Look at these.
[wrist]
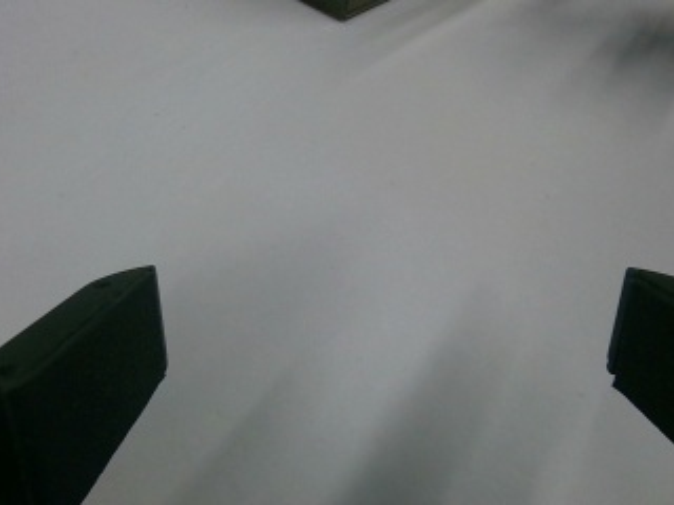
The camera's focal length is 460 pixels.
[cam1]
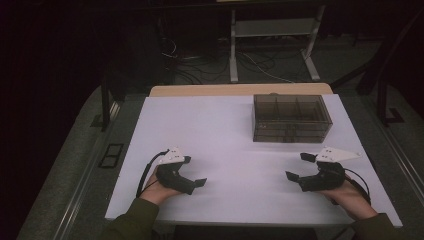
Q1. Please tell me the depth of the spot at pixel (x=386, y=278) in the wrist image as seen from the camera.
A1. 16.3 cm

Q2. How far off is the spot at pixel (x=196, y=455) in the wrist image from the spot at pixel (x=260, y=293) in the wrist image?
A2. 5.3 cm

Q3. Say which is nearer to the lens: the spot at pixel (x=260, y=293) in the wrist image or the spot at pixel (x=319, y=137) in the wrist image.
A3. the spot at pixel (x=260, y=293) in the wrist image

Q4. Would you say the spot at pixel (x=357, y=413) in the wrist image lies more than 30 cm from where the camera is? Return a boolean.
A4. false

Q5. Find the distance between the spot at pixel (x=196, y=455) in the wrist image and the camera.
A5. 12.1 cm

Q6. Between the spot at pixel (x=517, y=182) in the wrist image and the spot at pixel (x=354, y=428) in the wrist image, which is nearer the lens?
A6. the spot at pixel (x=354, y=428) in the wrist image

